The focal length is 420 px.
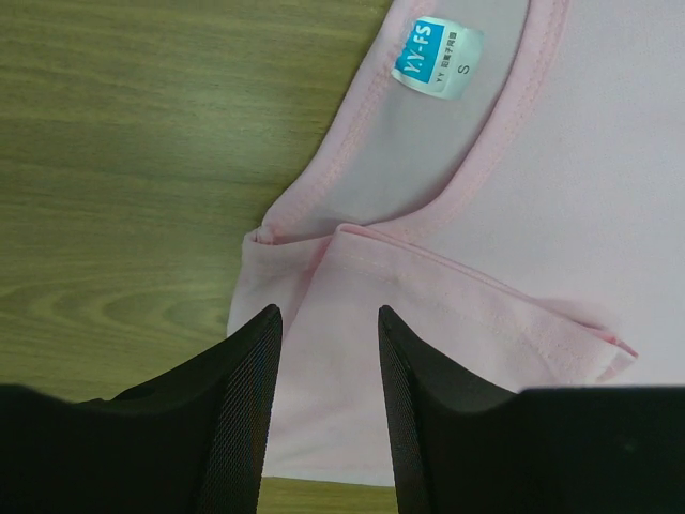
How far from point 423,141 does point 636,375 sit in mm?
167

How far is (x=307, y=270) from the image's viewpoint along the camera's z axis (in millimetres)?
186

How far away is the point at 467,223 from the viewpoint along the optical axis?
0.183m

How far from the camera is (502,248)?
0.188 m

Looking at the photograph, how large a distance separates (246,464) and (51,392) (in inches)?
6.16

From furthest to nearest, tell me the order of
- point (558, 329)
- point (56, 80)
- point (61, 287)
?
point (558, 329) > point (61, 287) > point (56, 80)

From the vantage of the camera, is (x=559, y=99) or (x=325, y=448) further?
(x=325, y=448)

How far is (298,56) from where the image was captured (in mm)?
158

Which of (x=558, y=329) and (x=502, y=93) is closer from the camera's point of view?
(x=502, y=93)

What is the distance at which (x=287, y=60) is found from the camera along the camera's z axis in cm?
15.8

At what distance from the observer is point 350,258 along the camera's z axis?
0.185m

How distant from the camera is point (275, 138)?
0.167 m

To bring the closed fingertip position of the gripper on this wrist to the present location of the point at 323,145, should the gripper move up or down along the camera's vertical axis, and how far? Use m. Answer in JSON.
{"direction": "up", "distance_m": 0.066}

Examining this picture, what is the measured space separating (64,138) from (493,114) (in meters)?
0.170

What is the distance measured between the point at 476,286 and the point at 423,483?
5.45 inches

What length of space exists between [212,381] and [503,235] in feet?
0.482

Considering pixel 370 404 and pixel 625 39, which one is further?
pixel 370 404

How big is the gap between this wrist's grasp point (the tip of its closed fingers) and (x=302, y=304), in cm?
4.4

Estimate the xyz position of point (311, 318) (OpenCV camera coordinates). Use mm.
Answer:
(-15, 26, 193)

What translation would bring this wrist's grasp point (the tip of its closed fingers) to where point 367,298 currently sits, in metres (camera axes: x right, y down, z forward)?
(0.017, -0.002, 0.043)

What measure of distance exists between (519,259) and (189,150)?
15.0cm

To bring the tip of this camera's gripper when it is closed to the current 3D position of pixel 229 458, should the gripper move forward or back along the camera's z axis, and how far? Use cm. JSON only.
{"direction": "back", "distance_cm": 6.8}

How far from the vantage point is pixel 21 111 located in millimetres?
158

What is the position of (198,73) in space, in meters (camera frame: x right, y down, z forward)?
(-0.056, -0.072, 0.158)

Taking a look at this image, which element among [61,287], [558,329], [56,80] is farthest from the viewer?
[558,329]

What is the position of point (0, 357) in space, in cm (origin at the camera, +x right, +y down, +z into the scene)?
(-15.8, 4.3, 19.0)

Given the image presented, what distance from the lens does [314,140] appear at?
6.63 inches
